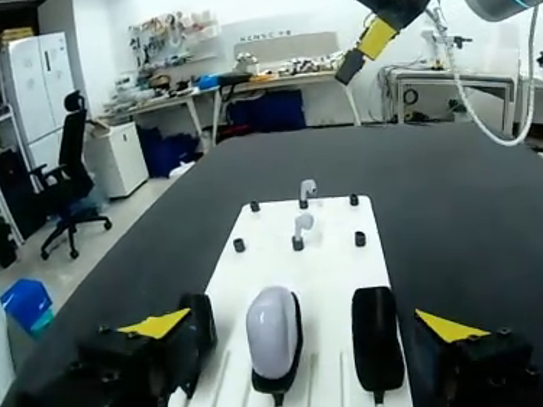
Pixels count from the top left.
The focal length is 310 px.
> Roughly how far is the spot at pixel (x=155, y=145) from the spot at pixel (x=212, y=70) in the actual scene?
99.9 centimetres
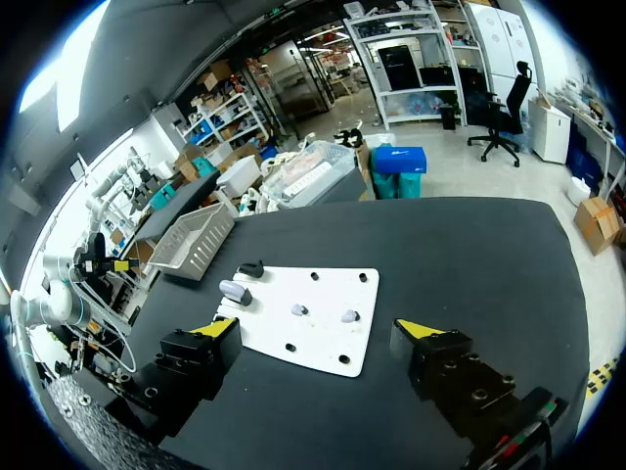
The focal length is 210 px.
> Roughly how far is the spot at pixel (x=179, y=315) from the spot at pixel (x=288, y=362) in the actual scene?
35.9 centimetres
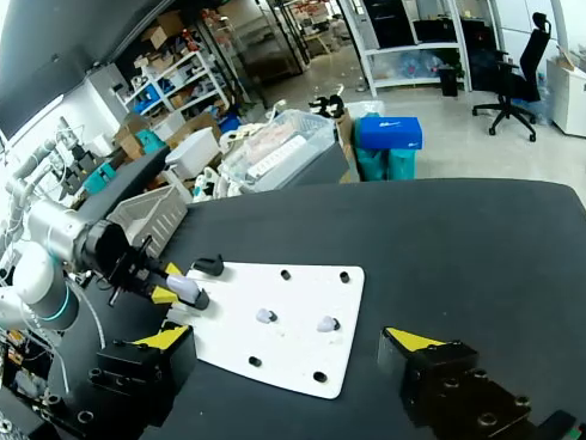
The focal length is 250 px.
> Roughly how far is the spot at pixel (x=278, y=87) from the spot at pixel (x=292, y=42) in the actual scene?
122.3 centimetres
